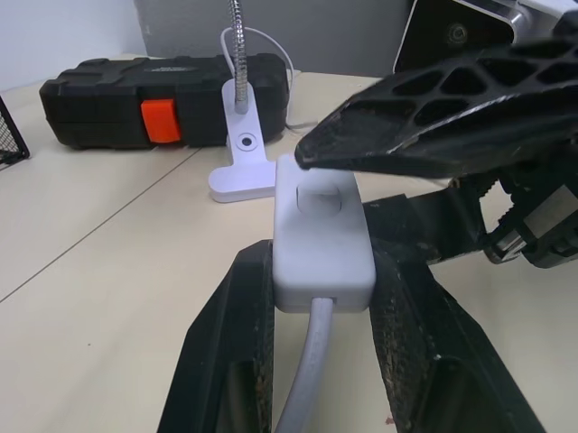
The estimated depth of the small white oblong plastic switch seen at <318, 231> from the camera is 8.6 centimetres.
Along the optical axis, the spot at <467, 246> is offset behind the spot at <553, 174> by 3.0 centimetres.
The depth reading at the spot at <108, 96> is 33.3 centimetres.
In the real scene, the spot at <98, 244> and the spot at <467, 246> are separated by 23.9 centimetres, point to point.
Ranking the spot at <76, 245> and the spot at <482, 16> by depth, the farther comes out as the spot at <76, 245>.
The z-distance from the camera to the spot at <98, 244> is 25.6 centimetres.
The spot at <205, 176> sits 32.9 centimetres from the camera.
